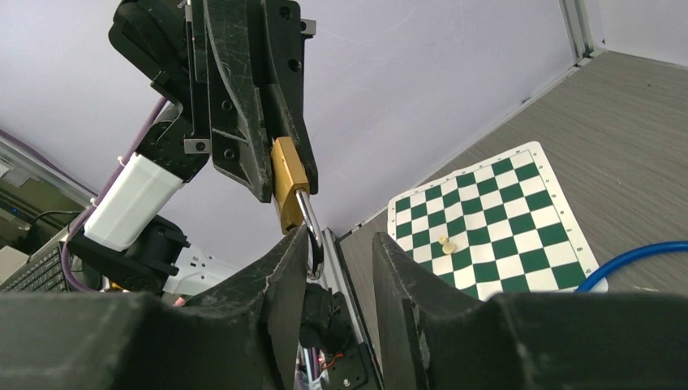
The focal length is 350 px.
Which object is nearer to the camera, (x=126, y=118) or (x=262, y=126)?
(x=262, y=126)

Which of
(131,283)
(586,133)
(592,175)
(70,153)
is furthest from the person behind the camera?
(70,153)

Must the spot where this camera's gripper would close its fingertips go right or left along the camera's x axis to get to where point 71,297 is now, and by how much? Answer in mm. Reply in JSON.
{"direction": "left", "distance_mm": 24}

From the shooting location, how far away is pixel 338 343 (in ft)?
2.01

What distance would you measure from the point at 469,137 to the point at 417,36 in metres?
0.29

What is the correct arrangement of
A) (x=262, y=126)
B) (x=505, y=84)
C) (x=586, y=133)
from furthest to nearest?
1. (x=505, y=84)
2. (x=586, y=133)
3. (x=262, y=126)

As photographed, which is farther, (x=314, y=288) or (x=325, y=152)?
(x=325, y=152)

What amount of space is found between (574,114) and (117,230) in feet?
2.58

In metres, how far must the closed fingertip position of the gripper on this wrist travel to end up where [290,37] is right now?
0.12

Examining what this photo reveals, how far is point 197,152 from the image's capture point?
228mm

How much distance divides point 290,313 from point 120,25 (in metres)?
0.28

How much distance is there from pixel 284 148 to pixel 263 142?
15 mm

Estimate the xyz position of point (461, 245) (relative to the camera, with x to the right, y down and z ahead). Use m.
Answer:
(0.209, 0.090, 0.634)

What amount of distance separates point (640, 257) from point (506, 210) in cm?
20.4

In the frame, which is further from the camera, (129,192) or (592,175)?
(592,175)

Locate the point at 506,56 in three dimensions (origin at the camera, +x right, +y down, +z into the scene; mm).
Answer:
(357, -310, 774)

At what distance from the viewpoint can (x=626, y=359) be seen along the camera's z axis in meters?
0.03

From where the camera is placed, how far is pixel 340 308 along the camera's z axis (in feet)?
2.30

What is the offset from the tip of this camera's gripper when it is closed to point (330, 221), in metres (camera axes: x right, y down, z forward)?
(-0.037, 0.048, 0.755)

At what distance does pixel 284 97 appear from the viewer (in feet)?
0.61

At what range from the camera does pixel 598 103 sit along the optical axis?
65.5 centimetres

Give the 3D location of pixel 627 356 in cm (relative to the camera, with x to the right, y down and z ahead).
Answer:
(2.5, 1.4, 3.1)

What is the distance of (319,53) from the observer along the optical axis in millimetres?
684

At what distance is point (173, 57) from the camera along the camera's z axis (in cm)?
28.2

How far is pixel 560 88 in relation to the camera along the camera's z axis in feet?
2.41

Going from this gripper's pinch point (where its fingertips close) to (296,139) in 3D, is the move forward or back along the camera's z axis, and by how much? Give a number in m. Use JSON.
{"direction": "forward", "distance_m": 0.025}

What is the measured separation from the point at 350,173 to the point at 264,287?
76.2cm
